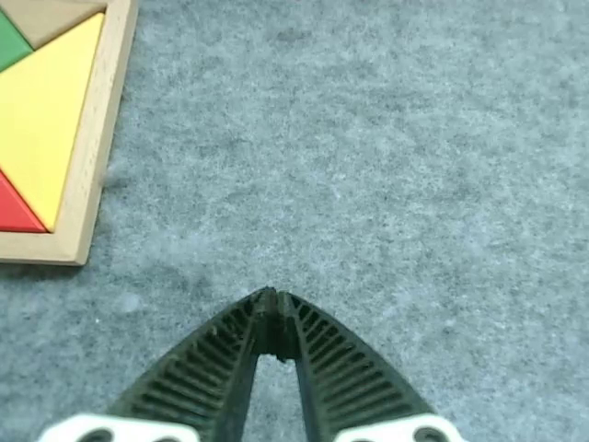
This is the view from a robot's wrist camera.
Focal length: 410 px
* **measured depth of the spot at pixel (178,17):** 18.7 centimeters.
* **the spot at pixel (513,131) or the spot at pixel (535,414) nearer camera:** The spot at pixel (535,414).
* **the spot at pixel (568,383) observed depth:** 14.7 centimeters.
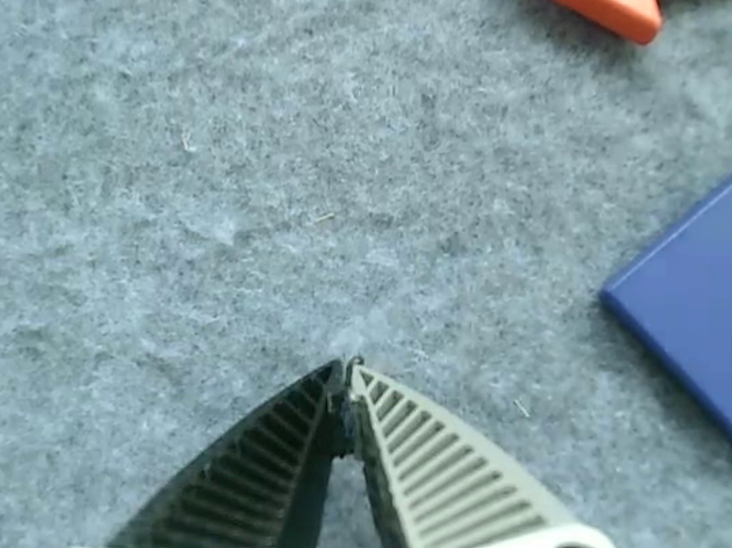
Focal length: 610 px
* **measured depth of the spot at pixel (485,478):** 9.1 centimeters.
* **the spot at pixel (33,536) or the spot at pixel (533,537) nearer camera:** The spot at pixel (533,537).
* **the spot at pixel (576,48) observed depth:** 13.1 centimeters.
